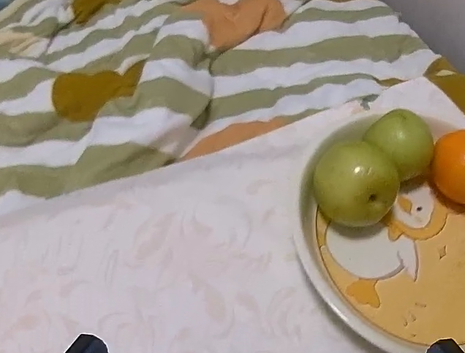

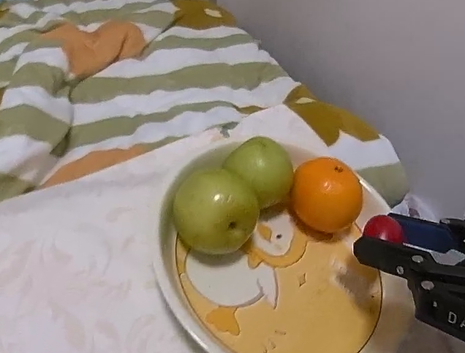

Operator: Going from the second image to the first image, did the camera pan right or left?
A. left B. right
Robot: A.
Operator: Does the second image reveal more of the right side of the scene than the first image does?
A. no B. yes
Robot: B.
